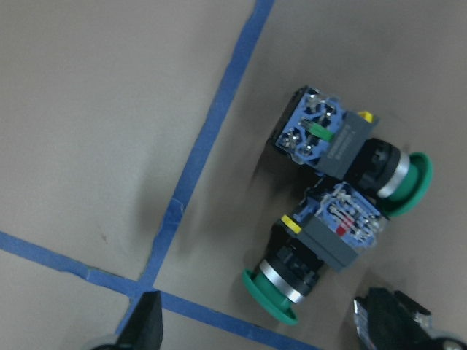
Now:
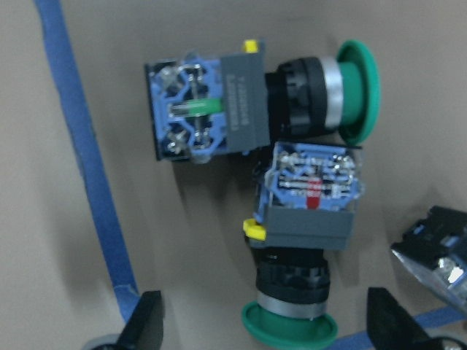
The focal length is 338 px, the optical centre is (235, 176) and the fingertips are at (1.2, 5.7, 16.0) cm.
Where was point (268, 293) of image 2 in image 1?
[273, 266]
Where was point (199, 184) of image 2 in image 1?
[271, 172]
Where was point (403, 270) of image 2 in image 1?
[351, 318]
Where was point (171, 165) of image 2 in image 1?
[263, 148]
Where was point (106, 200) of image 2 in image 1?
[209, 141]
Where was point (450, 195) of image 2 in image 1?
[412, 290]
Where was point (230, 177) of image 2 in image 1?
[291, 182]
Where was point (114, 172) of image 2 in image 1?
[227, 128]
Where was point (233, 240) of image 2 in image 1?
[264, 221]
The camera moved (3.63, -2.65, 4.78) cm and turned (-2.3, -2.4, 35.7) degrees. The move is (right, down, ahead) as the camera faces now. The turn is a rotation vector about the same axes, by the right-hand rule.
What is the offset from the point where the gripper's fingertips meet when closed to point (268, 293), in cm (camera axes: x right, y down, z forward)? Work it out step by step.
Same point in image 1: (273, 266)
Lens distortion: small
Without the rotation = (273, 266) rotated by (2.3, 2.4, -35.7) degrees = (328, 210)
Shift in y = 210 - 293 = -83 px
Pixels from centre = 210 - 176 = 34 px
Depth = (focal length * move down - pixels from centre * move ahead) / shift = (338 * (-2.65) - 34 * 4.78) / (-83) = (-895.7 - 162.52) / (-83) = -1058.22 / (-83) = 12.7 cm
Right of the camera = (x - centre x) * depth / focal length = (268 - 235) * 12.7 / 338 = 1.2 cm
Down from the camera = (y - centre y) * depth / focal length = (293 - 176) * 12.7 / 338 = 4.4 cm
From the fingertips = (right, down, depth) - fingertips = (1.2, 4.4, 12.7) - (1.2, 5.7, 16.0) = (0.0, -1.3, -3.3) cm
Would the fingertips close on that exact spot? maybe
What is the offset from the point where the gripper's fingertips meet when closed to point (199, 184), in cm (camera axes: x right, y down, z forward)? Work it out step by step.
Same point in image 1: (271, 172)
Lens distortion: small
Without the rotation = (271, 172) rotated by (2.3, 2.4, -35.7) degrees = (271, 135)
Shift in x = 271 - 199 = 72 px
Pixels from centre = 271 - 235 = 36 px
Depth = (focal length * move right - pixels from centre * move ahead) / shift = (338 * 3.63 - 36 * 4.78) / 72 = (1226.94 - 172.08) / 72 = 1054.86 / 72 = 14.7 cm
Right of the camera = (x - centre x) * depth / focal length = (199 - 235) * 14.7 / 338 = -1.6 cm
Down from the camera = (y - centre y) * depth / focal length = (184 - 176) * 14.7 / 338 = 0.3 cm
From the fingertips = (right, down, depth) - fingertips = (-1.6, 0.3, 14.7) - (1.2, 5.7, 16.0) = (-2.8, -5.4, -1.3) cm
Would the fingertips close on that exact spot? no
